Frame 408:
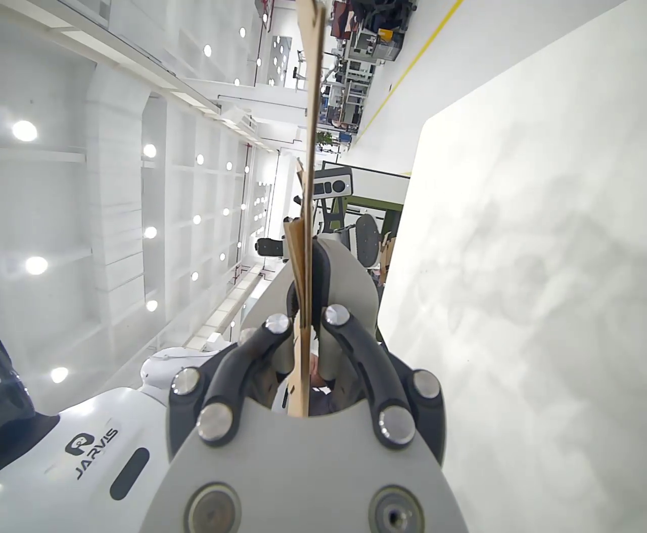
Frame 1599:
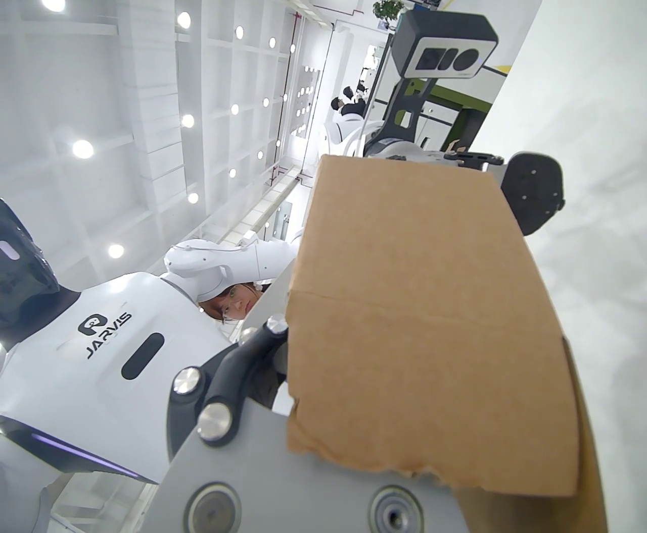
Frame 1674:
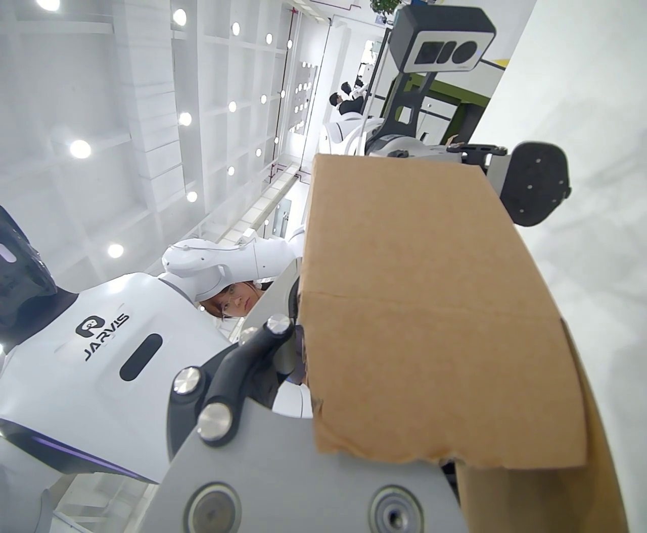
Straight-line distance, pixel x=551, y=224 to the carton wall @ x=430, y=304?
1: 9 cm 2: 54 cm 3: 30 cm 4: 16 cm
3
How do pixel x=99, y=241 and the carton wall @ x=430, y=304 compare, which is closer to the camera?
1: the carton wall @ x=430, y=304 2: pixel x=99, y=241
1
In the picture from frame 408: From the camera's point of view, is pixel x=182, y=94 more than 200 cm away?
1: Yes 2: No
1
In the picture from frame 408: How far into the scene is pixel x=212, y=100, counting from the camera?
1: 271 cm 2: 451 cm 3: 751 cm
2
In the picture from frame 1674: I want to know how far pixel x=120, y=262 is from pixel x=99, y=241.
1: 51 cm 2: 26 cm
1
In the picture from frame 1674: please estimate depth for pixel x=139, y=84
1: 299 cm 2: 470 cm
1
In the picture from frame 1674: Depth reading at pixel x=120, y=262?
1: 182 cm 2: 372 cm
2
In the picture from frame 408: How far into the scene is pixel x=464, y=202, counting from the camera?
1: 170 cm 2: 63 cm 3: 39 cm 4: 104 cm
3
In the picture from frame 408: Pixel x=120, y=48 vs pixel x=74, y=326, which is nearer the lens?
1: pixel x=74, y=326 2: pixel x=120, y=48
2
